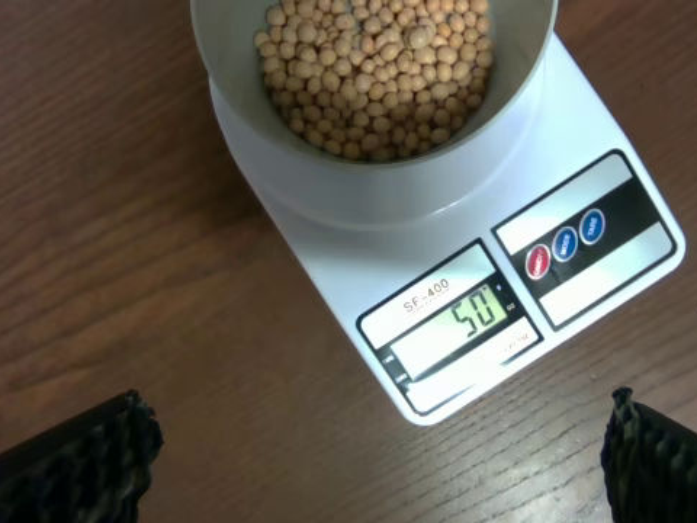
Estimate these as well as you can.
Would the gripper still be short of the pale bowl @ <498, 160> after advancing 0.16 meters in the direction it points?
No
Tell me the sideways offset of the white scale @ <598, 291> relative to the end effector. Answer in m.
0.098 meters to the right
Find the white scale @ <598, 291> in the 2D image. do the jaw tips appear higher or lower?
Lower
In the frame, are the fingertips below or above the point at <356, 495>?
Above
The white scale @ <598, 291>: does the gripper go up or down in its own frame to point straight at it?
Down
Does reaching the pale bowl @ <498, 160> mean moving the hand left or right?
Right
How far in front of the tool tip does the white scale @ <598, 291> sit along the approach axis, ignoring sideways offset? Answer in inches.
4.5 inches
